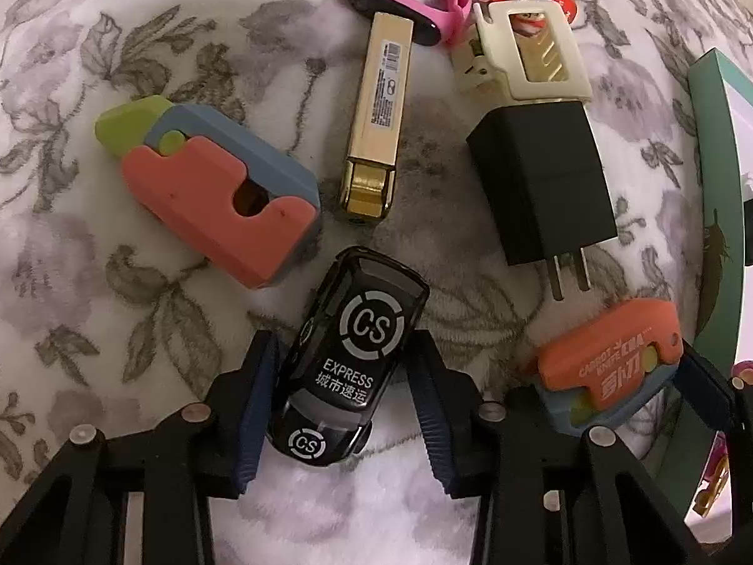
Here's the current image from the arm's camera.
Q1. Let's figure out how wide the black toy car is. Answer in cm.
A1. Roughly 2.9 cm

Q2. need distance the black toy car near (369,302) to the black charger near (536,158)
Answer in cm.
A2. Roughly 7.0 cm

